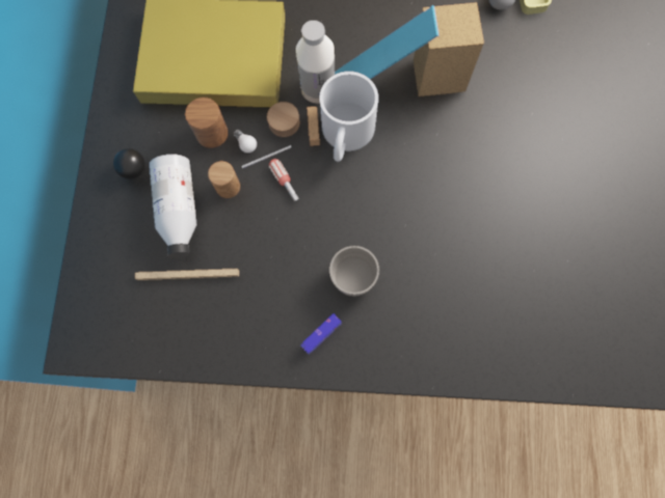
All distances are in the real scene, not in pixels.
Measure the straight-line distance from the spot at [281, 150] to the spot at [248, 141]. roughly 5 centimeters
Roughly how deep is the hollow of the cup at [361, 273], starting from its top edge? roughly 4 centimeters
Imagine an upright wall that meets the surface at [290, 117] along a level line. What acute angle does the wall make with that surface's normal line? roughly 0 degrees
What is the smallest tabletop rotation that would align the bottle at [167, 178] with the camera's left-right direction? roughly 81 degrees
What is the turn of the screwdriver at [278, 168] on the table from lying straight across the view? roughly 59 degrees
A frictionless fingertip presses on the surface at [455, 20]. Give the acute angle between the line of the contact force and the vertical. roughly 0 degrees
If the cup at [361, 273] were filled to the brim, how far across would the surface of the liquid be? roughly 6 centimeters
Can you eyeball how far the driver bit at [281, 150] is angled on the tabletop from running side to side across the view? roughly 24 degrees
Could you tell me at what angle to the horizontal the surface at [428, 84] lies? roughly 90 degrees
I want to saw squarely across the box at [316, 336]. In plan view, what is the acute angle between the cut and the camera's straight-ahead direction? roughly 44 degrees
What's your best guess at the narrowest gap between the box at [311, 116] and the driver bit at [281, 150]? roughly 3 centimeters
